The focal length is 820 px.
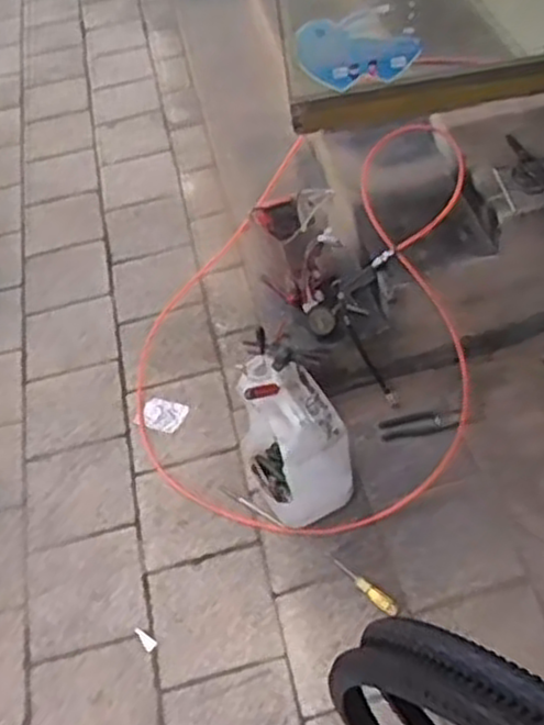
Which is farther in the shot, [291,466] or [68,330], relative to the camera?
[68,330]

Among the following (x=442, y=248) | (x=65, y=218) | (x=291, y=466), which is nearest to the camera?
(x=291, y=466)

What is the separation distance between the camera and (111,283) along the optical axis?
7.548ft

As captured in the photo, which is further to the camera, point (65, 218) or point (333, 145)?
point (65, 218)

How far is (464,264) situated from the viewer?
5.758ft

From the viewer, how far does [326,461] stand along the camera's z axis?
1583 millimetres

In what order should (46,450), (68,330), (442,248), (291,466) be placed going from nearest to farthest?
(291,466)
(442,248)
(46,450)
(68,330)

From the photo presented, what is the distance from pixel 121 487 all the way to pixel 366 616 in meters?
0.642

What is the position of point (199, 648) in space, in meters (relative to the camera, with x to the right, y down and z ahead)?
(-0.140, 0.563, 1.627)

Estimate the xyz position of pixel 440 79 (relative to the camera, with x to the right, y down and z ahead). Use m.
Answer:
(0.376, -0.632, 1.789)

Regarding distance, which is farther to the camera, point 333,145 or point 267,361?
point 333,145

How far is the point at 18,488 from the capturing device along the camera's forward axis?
6.308 feet

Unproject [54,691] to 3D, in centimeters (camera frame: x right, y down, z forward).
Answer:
(-41.5, 63.0, 160.3)

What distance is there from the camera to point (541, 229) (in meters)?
1.698

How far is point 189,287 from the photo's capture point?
7.298 feet

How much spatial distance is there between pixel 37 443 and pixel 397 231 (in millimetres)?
990

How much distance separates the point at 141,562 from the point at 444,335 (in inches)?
32.25

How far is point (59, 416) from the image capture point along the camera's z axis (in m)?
2.043

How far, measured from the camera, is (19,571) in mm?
1784

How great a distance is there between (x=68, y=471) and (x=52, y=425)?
5.77 inches

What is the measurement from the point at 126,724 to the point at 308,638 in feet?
1.213

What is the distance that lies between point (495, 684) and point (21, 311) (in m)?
1.774

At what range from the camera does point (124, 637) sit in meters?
1.632
